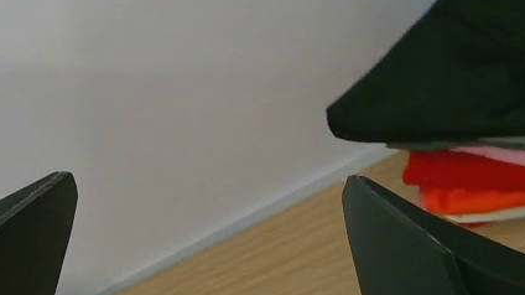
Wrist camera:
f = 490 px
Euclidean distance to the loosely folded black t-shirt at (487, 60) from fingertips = 15 inches
